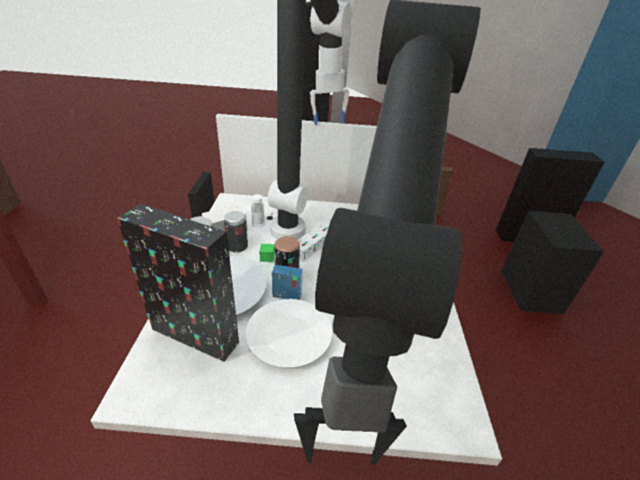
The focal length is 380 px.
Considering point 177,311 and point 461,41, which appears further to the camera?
point 177,311

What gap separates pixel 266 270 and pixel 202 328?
315 millimetres

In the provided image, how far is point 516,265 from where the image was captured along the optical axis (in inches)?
81.32

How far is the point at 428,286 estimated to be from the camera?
31.4 centimetres

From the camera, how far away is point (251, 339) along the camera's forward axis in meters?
0.84

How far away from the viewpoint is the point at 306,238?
3.677ft

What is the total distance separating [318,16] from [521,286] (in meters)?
1.68

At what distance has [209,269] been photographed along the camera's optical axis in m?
0.65

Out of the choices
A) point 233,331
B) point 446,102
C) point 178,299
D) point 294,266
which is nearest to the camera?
point 446,102

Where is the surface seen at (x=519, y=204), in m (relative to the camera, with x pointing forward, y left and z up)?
(2.329, -1.238, 0.220)

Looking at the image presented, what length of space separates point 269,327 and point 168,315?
22.7 cm

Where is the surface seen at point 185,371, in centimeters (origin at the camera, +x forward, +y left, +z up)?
(78.8, 28.2, -27.6)

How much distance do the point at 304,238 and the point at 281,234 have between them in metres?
0.08

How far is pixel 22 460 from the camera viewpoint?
1.28 metres

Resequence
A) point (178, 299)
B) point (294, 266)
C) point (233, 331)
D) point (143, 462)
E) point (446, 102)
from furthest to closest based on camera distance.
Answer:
point (143, 462)
point (294, 266)
point (233, 331)
point (178, 299)
point (446, 102)

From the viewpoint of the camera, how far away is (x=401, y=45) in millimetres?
490

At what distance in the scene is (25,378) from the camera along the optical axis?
152.5 cm

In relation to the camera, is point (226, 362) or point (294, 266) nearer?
point (226, 362)

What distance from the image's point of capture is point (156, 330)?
2.827 ft

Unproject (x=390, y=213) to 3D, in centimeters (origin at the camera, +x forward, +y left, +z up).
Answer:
(35.7, -6.7, 2.5)

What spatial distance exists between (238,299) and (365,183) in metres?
0.64

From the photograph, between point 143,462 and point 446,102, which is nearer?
point 446,102

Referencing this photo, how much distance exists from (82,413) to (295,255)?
1139mm
